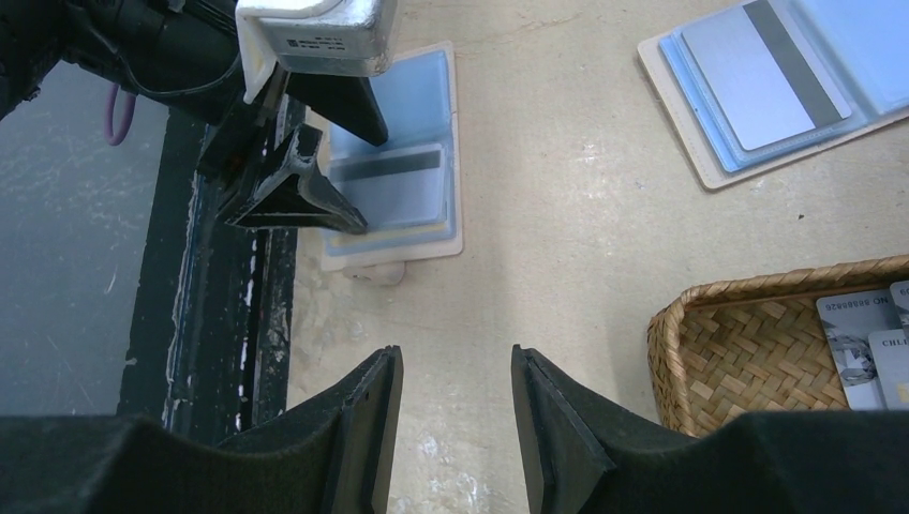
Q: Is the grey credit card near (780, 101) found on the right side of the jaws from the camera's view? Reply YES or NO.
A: YES
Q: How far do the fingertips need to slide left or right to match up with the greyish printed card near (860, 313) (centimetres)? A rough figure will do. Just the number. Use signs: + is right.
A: +19
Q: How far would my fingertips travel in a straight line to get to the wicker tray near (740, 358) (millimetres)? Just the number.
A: 165
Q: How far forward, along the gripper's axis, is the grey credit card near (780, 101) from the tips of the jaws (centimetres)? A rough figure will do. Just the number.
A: 15
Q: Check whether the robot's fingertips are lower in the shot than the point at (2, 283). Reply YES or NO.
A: YES
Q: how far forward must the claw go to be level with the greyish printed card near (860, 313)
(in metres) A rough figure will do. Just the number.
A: 0.06
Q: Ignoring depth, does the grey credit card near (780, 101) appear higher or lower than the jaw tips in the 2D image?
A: higher
